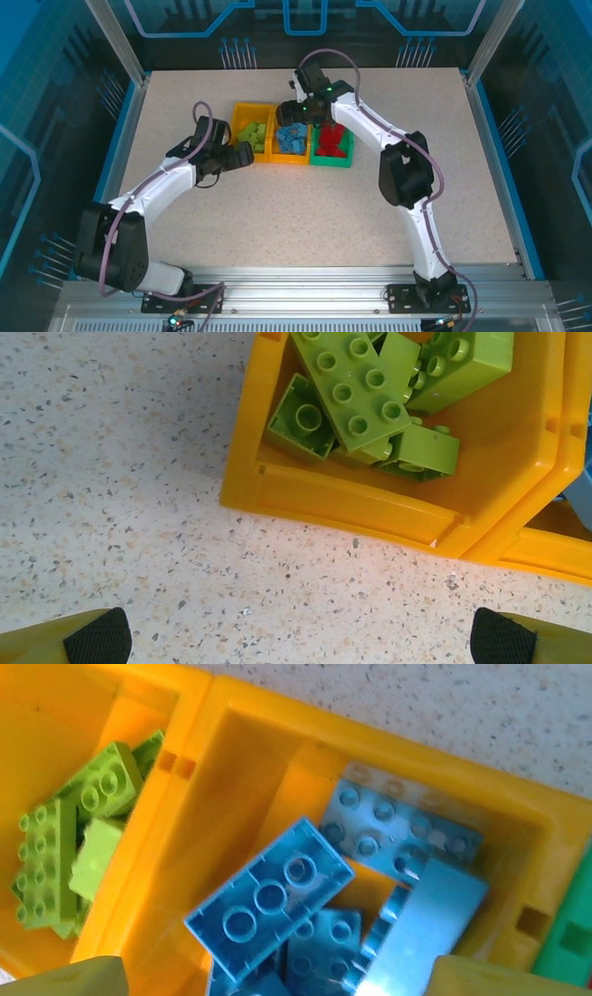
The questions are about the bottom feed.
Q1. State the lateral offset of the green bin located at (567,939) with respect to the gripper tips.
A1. 7.3 cm right, approximately.

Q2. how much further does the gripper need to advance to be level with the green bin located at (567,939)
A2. 0.8 cm.

